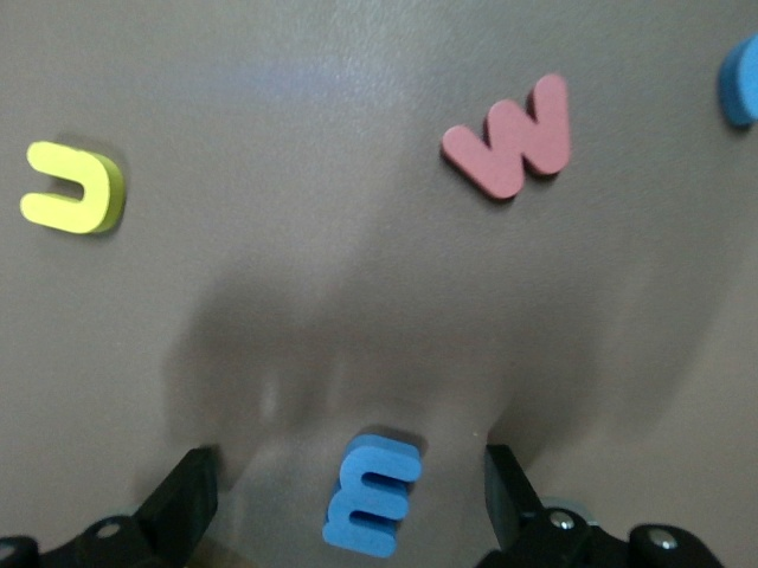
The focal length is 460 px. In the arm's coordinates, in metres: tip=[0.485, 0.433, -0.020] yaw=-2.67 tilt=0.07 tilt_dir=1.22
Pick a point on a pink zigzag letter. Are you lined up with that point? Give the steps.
Pink zigzag letter: pixel (540, 139)
Where the gripper would land: (351, 452)
Error right in the image ≈ 0.056 m
Error up in the image ≈ 0.104 m
Image right, in the arm's axes = (cos(yaw), sin(yaw)) = (cos(-2.67), sin(-2.67)) = (-0.891, -0.454)
Image up, in the arm's axes = (-sin(yaw), cos(yaw)) = (0.454, -0.891)
Move = error right · image right + error up · image up = 0.056 · (-0.891, -0.454) + 0.104 · (0.454, -0.891) = (-0.003, -0.118) m
Target = tip + move = (0.485, 0.433) + (-0.003, -0.118) = (0.482, 0.315) m
Length of the move = √((-0.003)² + (-0.118)²) = 0.118 m
Lined up (within 0.02 m)? 0.118 ≥ 0.02, so no
